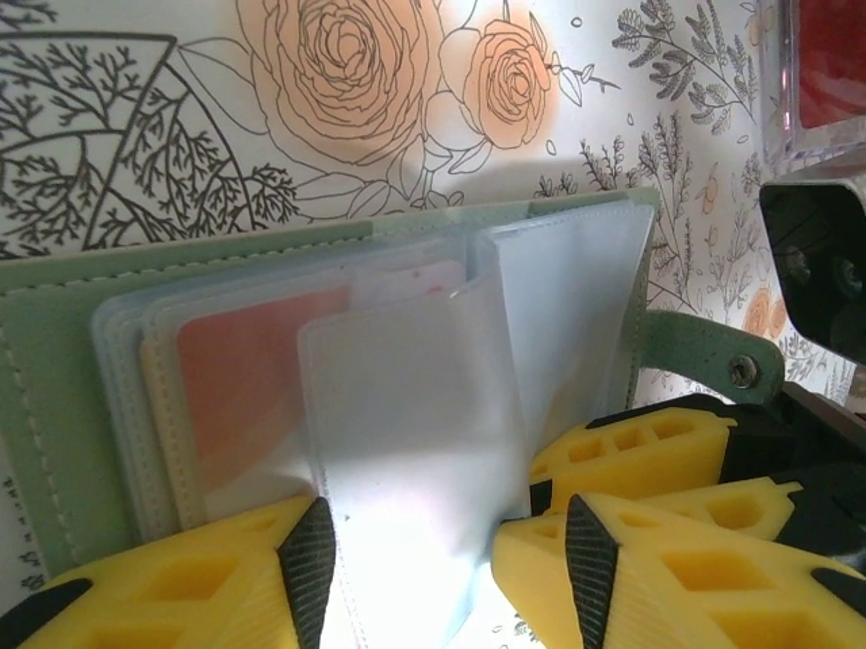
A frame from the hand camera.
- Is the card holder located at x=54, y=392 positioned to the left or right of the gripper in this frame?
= left
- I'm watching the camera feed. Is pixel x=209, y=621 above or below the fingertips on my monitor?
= below
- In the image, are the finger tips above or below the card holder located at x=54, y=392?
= below
